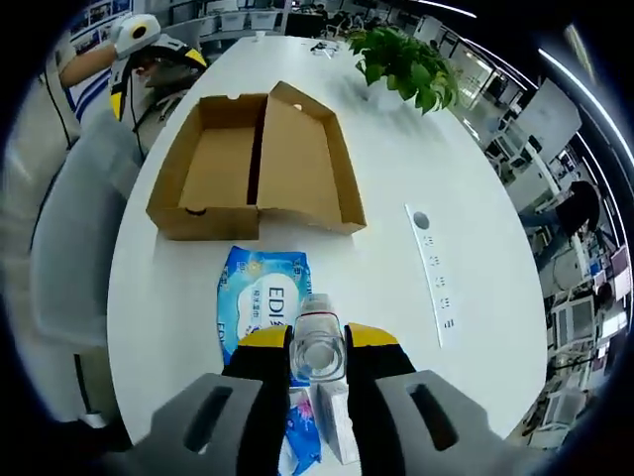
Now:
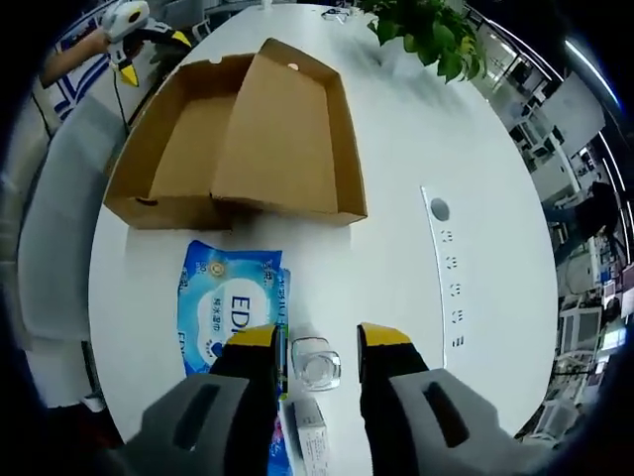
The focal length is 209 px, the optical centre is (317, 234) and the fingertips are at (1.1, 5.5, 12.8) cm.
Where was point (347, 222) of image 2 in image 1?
[350, 231]
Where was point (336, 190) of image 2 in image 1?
[339, 206]
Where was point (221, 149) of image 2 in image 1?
[260, 173]
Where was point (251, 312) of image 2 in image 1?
[285, 300]
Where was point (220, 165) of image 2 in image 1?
[260, 184]
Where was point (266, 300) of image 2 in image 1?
[297, 290]
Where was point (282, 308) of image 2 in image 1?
[310, 294]
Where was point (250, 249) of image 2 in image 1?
[281, 251]
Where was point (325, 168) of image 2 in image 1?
[330, 187]
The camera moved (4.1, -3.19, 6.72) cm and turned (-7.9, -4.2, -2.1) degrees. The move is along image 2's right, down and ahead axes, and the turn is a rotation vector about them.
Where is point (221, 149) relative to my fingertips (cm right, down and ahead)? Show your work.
In image 1: (260, 173)
Lens distortion: too large to triangulate
Depth by eye ≈ 17.7 cm
Right of the camera ≈ -9.4 cm
Down from the camera ≈ -8.3 cm
From the fingertips = (right, down, depth) - fingertips = (-9.4, -8.3, 17.7) - (1.1, 5.5, 12.8) = (-10.5, -13.8, 4.9) cm
If I closed now, would that point be between the fingertips? no
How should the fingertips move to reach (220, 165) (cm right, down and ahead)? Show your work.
In image 1: (260, 184)
Lens distortion: too large to triangulate
Depth by eye ≈ 17.2 cm
Right of the camera ≈ -9.1 cm
Down from the camera ≈ -6.4 cm
From the fingertips = (right, down, depth) - fingertips = (-9.1, -6.4, 17.2) - (1.1, 5.5, 12.8) = (-10.2, -11.9, 4.4) cm
If I closed now, would that point be between the fingertips? no
